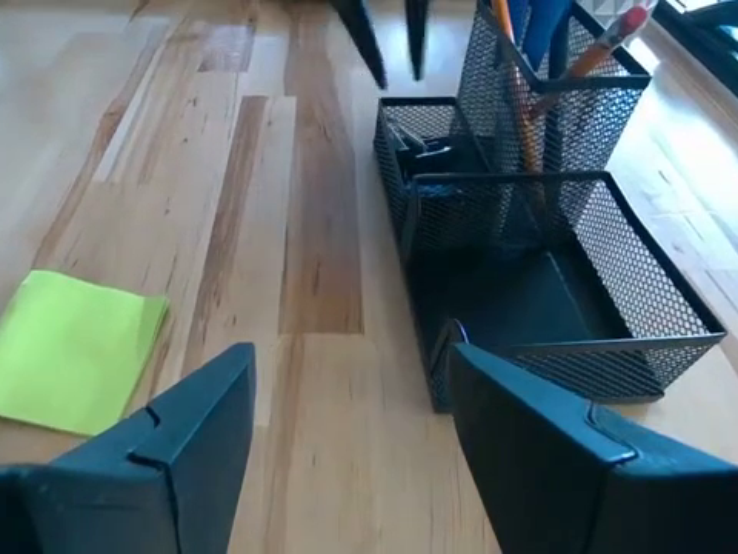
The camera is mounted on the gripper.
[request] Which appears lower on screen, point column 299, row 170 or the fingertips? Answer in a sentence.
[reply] The fingertips are lower in the camera image.
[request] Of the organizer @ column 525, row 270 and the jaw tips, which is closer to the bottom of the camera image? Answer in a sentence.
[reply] The jaw tips are closer to the bottom edge than the organizer @ column 525, row 270.
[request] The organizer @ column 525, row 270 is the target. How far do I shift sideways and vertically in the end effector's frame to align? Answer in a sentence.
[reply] The gripper should go 0.108 metres to the right and 0.037 metres down.
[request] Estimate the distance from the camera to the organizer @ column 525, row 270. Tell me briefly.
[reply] Maybe 0.276 metres.
